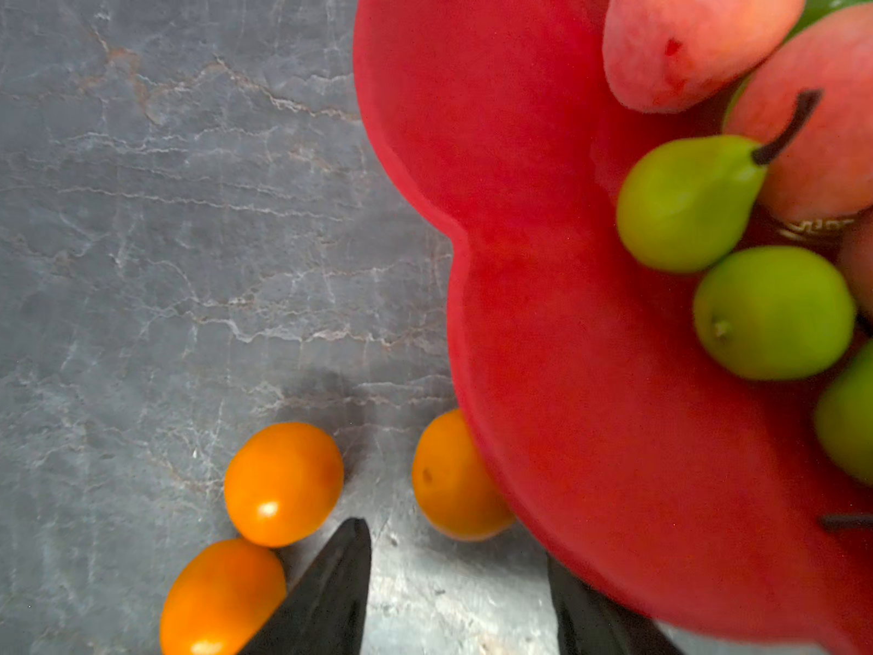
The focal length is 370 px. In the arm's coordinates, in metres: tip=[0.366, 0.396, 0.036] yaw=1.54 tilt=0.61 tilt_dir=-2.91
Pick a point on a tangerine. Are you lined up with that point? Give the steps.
Tangerine: pixel (454, 476)
Spot straight below the gripper: (459, 536)
Error right in the image ≈ 0.000 m
Error up in the image ≈ 0.015 m
Image right, in the arm's axes = (cos(yaw), sin(yaw)) = (cos(1.54), sin(1.54)) = (0.031, 1.000)
Image up, in the arm's axes = (-sin(yaw), cos(yaw)) = (-1.000, 0.031)
Move = error right * image right + error up * image up = 0.000 * (0.031, 1.000) + 0.015 * (-1.000, 0.031) = (-0.015, 0.000) m
Target = tip + move = (0.366, 0.396) + (-0.015, 0.000) = (0.351, 0.396) m
Distance to move = sqrt((-0.015)^2 + 0.000^2) = 0.015 m
Lined up (within 0.02 m)? 0.015 < 0.02, so yes
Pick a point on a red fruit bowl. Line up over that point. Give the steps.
Red fruit bowl: pixel (512, 295)
Spot straight below the gripper: (459, 536)
Error right in the image ≈ 0.014 m
Error up in the image ≈ 0.054 m
Image right, in the arm's axes = (cos(yaw), sin(yaw)) = (cos(1.54), sin(1.54)) = (0.031, 1.000)
Image up, in the arm's axes = (-sin(yaw), cos(yaw)) = (-1.000, 0.031)
Move = error right * image right + error up * image up = 0.014 * (0.031, 1.000) + 0.054 * (-1.000, 0.031) = (-0.054, 0.016) m
Target = tip + move = (0.366, 0.396) + (-0.054, 0.016) = (0.312, 0.412) m
Distance to move = sqrt((-0.054)^2 + 0.016^2) = 0.056 m
Lined up before the move (within 0.02 m)? 0.056 >= 0.02, so no
